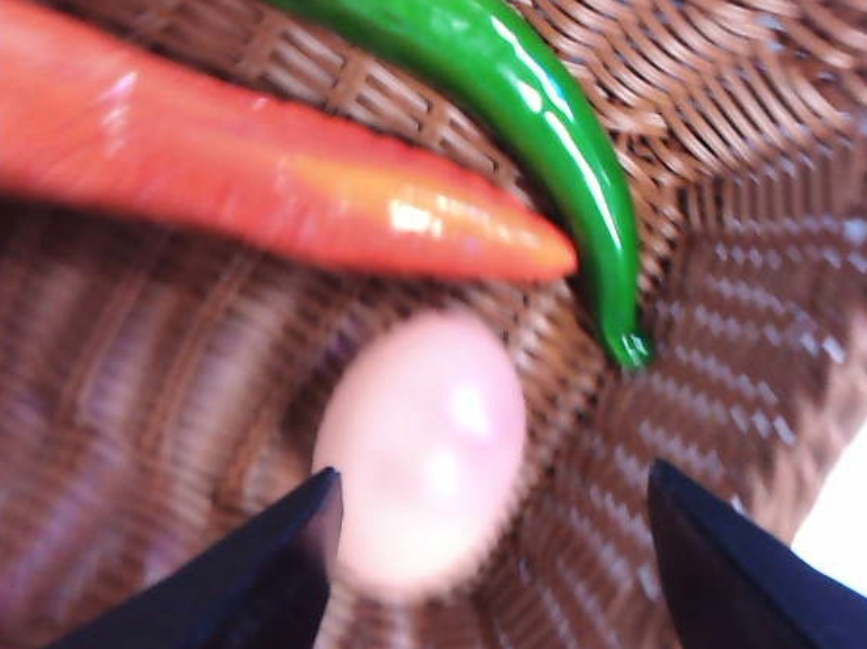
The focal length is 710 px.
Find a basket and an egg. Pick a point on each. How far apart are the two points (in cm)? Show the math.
Basket: pixel (784, 88), depth ≈ 15.4 cm
Egg: pixel (420, 430), depth ≈ 14.3 cm
Difference in the image plane ≈ 10.5 cm
Depth difference = 15.4 - 14.3 = 1.1 cm
Distance = √(difference in the image plane² + depth difference²) = √(10.5² + 1.1²) = 10.6 cm
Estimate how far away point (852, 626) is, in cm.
7.5
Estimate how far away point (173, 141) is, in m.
0.14
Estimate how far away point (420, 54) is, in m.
0.15
